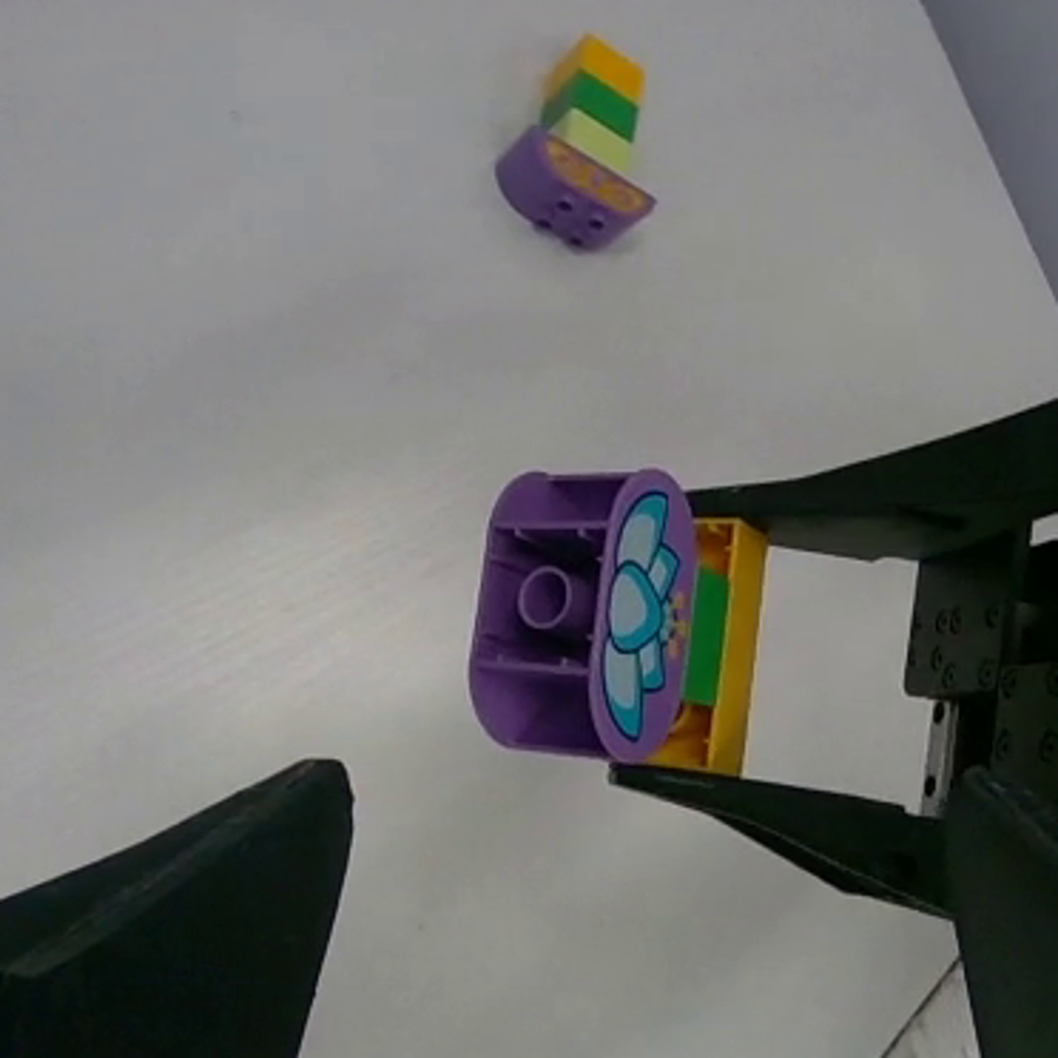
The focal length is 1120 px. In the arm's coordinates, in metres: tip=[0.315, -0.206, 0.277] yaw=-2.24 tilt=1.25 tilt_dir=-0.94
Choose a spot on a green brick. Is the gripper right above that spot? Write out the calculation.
Green brick: at (587, 95)
Spot straight below the gripper: (147, 885)
Gap right in the image: about 0.121 m
Gap up in the image: about 0.331 m
Image right, in the arm's axes = (cos(yaw), sin(yaw)) = (cos(-2.24), sin(-2.24)) = (-0.620, -0.784)
Image up, in the arm's axes = (-sin(yaw), cos(yaw)) = (0.784, -0.620)
Move = gap right * image right + gap up * image up = 0.121 * (-0.620, -0.784) + 0.331 * (0.784, -0.620) = (0.184, -0.300) m
Target = tip + move = (0.315, -0.206) + (0.184, -0.300) = (0.499, -0.506) m
Distance to move = sqrt(0.184^2 + (-0.300)^2) = 0.352 m
Lined up (within 0.02 m)? 0.352 >= 0.02, so no
